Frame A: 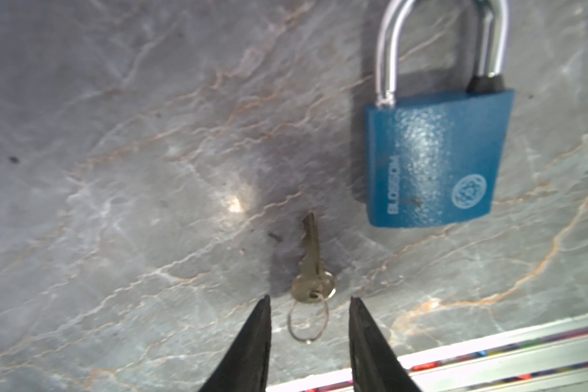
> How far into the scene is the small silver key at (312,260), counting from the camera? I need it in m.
0.093
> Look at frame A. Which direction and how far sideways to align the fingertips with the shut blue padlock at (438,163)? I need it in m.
right 0.036
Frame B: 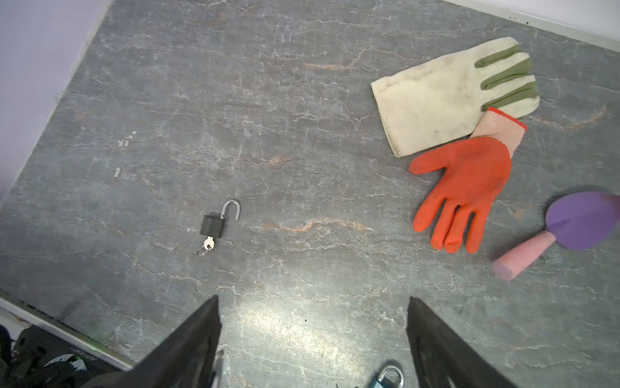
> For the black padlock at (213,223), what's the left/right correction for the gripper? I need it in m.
left 0.152
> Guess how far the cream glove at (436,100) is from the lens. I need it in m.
0.352
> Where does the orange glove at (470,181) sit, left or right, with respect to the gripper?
right
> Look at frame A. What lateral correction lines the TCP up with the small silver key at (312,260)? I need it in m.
right 0.002
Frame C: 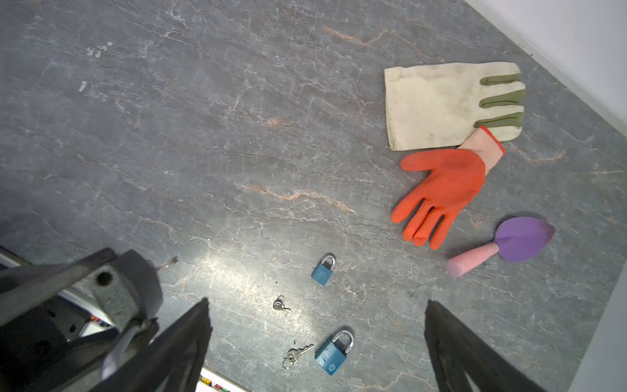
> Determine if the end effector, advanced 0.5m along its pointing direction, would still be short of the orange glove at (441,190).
no
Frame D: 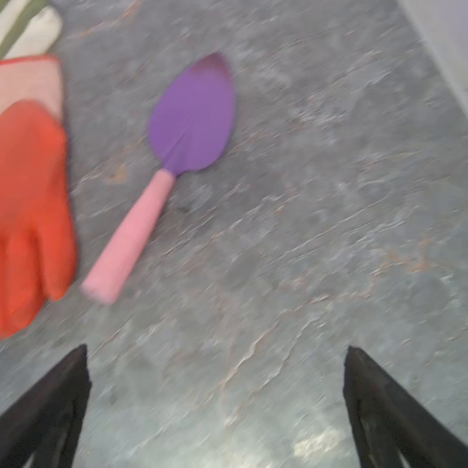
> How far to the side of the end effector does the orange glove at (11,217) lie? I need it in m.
left 0.159
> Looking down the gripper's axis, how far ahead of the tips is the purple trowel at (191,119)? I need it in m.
0.195
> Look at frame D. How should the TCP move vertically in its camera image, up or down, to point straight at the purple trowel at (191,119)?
up
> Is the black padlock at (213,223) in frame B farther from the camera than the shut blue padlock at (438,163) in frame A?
yes
